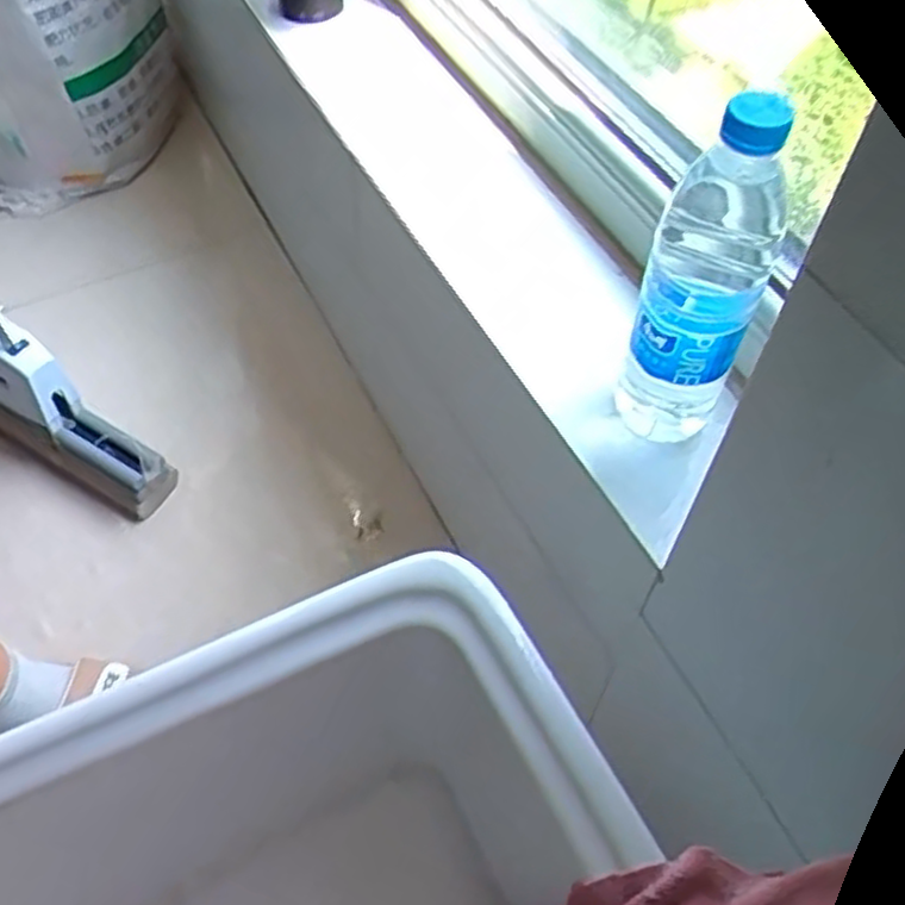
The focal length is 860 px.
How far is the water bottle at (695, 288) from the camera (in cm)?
48.8
